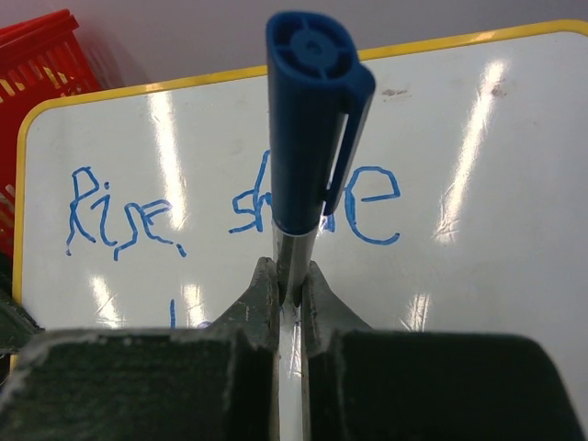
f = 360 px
range to the blue-capped marker at (312,120) - 48 millimetres
viewer distance to point (551,80) - 171 millimetres
depth reading for point (49,186) - 230 millimetres
spatial distance the blue-capped marker at (312,120) to point (49,186) - 245 millimetres
range to point (381,297) - 178 millimetres
point (422,326) depth estimate - 170 millimetres
depth gap point (61,220) vs point (572,334) - 70 millimetres
